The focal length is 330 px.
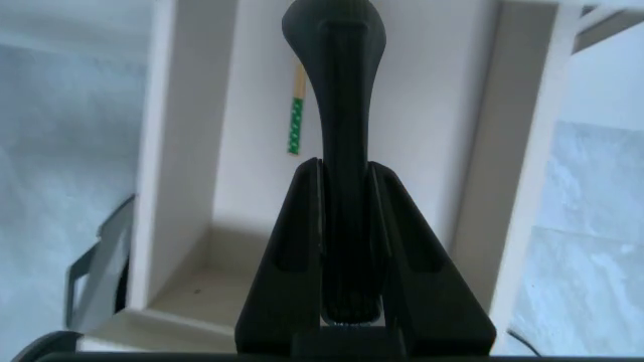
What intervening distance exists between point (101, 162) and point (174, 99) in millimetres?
684

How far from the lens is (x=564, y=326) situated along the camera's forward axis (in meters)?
0.738

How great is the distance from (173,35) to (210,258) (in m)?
0.288

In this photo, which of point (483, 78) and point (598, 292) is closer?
point (483, 78)

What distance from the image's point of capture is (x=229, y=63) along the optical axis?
1.285 ft

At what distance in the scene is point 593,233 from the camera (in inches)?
27.19

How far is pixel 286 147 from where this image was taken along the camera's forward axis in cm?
40.8

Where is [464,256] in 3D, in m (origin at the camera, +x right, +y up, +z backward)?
(0.148, -0.081, -0.339)

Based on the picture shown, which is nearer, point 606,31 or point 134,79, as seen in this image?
point 606,31

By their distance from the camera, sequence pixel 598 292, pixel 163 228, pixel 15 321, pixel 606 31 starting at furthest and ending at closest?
pixel 15 321 > pixel 598 292 > pixel 163 228 > pixel 606 31

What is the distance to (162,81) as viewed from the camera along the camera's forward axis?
10.64 inches

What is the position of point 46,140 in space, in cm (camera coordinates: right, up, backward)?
(-70.0, 9.6, -83.4)

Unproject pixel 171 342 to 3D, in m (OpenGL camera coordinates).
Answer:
(-0.138, -0.152, -0.301)

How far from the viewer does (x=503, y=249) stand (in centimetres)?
25.5

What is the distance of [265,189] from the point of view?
0.426 metres

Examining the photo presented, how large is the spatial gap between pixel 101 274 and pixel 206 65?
0.525m

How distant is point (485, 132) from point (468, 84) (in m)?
0.060

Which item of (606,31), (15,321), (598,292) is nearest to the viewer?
(606,31)

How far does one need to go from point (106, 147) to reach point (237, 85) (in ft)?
1.959

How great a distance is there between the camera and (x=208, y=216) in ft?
1.424

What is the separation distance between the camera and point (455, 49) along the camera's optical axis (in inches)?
14.00

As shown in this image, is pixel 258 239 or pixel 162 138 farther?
pixel 258 239

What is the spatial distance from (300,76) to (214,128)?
118 millimetres
